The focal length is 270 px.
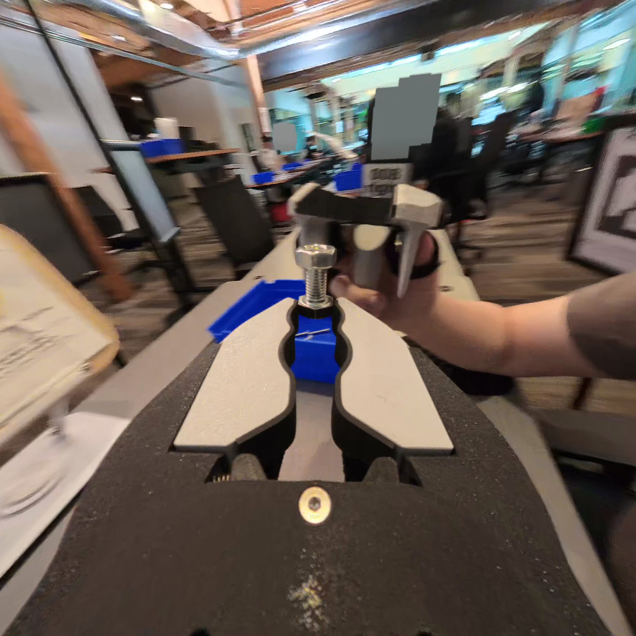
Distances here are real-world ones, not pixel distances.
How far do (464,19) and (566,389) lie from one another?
6053 mm

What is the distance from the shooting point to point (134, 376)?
1.837 feet

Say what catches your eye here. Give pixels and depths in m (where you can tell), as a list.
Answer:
- bolt [315, 275]: 0.117 m
- steel hex nut [315, 302]: 0.125 m
- grey table [165, 361]: 0.589 m
- blue bin [254, 309]
- tilted printed board [41, 327]: 0.346 m

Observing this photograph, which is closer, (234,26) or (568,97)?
(568,97)

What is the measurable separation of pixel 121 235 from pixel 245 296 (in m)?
3.23

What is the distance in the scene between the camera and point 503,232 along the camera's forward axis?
2849 millimetres

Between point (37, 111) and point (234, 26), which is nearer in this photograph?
point (37, 111)

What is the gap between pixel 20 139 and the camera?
2.00 meters

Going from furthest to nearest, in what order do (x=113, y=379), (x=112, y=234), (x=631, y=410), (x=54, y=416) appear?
(x=112, y=234), (x=631, y=410), (x=113, y=379), (x=54, y=416)

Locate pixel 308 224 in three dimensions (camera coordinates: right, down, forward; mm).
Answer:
(-5, -54, 154)

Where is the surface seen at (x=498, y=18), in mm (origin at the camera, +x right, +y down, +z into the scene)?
(2821, -4672, 4166)

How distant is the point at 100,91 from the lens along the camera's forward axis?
4.38 m

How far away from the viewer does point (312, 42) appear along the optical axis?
192.90 inches

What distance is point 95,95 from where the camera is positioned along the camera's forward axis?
4.30m

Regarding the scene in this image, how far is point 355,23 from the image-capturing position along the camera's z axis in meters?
4.32

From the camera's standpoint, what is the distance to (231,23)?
14.452 ft

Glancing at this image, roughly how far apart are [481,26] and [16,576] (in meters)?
7.67

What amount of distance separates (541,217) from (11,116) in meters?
4.93
